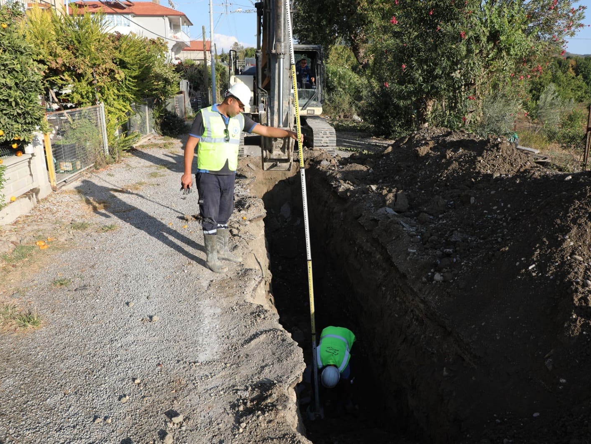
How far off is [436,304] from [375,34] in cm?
1851

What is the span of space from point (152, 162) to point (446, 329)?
396 inches

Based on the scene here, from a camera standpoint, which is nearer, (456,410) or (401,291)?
(456,410)

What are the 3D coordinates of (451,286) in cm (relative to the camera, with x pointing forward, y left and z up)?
(474, -164, -68)

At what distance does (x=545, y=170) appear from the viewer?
6.41 metres

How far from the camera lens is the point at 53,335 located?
163 inches

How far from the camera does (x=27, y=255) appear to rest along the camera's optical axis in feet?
19.1

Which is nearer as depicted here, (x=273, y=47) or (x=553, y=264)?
(x=553, y=264)

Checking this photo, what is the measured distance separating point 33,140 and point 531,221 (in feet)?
26.4

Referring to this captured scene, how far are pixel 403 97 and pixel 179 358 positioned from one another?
39.6 ft

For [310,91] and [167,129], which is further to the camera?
[167,129]

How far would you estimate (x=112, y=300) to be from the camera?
4.82m

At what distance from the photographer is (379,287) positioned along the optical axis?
19.6 feet

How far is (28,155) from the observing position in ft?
25.6

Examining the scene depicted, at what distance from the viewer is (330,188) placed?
8.44 metres

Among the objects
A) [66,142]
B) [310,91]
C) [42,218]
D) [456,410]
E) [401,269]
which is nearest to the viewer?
[456,410]

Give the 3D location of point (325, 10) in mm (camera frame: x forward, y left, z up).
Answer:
(22684, -1509, 10660)

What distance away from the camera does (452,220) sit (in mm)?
5794

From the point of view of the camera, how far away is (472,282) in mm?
4635

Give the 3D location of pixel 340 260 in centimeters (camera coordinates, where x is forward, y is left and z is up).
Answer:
(739, -74, -63)

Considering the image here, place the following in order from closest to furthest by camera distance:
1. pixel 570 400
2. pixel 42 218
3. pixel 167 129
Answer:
pixel 570 400 < pixel 42 218 < pixel 167 129

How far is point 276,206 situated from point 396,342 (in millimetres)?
4663

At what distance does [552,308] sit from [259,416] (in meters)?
2.66
